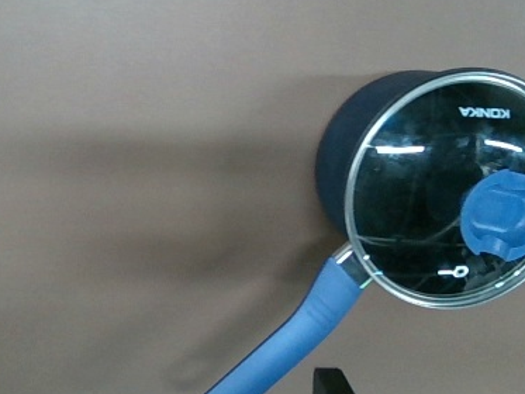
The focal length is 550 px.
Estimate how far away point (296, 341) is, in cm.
39.1
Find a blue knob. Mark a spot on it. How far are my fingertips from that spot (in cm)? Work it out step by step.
Where the fingertips would meet: pixel (154, 376), depth: about 16.4 cm
Blue knob: pixel (508, 207), depth: about 33.8 cm
Forward = object depth - fingertip depth = 33.8 - 16.4 = 17.4 cm
Right of the fingertips: about 21.0 cm
Down from the fingertips: about -3.9 cm
Distance = sqrt(forward^2 + right^2 + down^2) = sqrt(17.4^2 + 21.0^2 + (-3.9)^2) = 27.5 cm
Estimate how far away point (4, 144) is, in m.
0.427
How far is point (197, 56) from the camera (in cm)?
42.7
